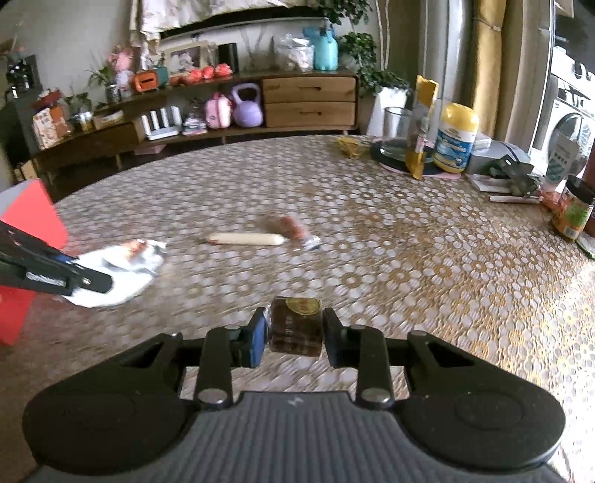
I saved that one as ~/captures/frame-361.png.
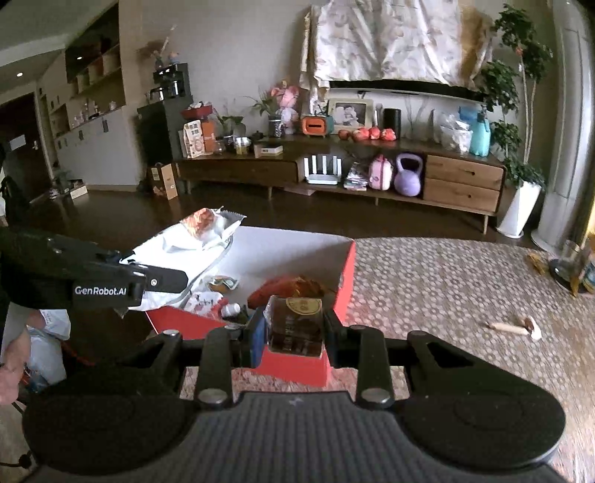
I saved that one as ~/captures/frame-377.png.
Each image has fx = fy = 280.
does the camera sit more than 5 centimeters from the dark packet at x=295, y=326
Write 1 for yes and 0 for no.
1
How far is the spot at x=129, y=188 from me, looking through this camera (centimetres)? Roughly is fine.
275 centimeters.
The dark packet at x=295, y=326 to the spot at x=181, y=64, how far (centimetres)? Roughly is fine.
278 centimeters.
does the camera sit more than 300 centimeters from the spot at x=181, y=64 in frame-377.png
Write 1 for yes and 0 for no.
0
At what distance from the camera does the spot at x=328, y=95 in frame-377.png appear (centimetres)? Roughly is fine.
182 centimeters.
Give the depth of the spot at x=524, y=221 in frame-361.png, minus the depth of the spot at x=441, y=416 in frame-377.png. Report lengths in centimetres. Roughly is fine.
26 centimeters.
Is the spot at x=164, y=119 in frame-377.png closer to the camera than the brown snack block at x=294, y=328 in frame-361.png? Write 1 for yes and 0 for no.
0
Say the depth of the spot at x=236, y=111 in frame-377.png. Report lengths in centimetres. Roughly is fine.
217 centimeters.
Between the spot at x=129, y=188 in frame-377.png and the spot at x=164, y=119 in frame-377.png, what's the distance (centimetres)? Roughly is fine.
111 centimeters.
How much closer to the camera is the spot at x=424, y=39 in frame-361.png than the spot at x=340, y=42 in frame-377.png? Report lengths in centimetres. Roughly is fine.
39 centimeters.
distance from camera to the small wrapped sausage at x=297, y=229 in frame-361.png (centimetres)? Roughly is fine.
29 centimeters.
